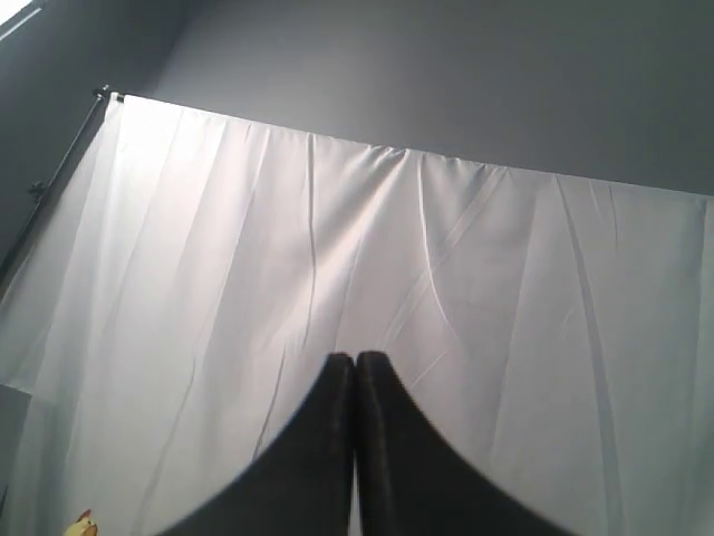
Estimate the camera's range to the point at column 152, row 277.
1122mm

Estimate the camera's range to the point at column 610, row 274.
862mm

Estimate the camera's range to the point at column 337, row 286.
968mm

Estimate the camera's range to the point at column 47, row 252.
1247mm

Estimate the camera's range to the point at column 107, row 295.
1142mm

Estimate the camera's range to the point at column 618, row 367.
822mm

